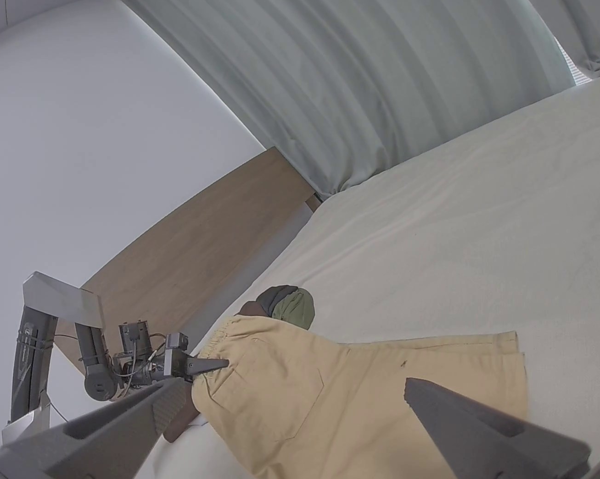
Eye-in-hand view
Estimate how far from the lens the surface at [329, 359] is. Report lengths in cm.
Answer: Approximately 32.0 centimetres.
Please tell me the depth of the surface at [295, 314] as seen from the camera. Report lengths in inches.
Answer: Approximately 19.8 inches.
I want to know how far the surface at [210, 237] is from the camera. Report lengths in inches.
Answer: Approximately 41.4 inches.
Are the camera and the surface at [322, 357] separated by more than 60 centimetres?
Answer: No.
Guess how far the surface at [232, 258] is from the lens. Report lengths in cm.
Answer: Approximately 108.0 centimetres.
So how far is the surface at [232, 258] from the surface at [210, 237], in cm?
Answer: Approximately 13.9 centimetres.
